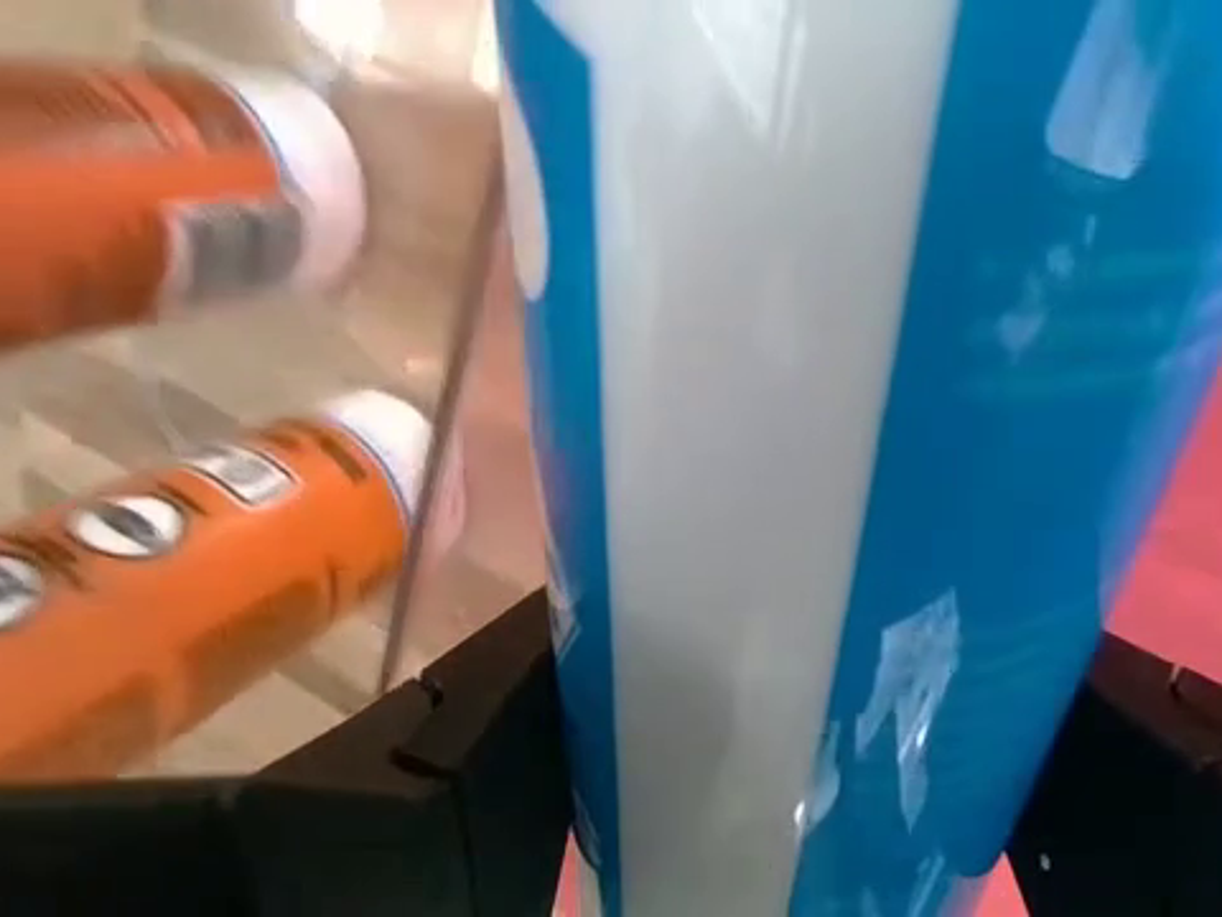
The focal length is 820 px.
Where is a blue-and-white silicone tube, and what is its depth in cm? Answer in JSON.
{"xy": [899, 217], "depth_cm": 4.5}
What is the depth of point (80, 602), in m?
0.132
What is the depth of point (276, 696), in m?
0.283
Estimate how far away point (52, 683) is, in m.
0.123
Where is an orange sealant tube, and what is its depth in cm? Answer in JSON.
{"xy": [72, 632], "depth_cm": 12.9}
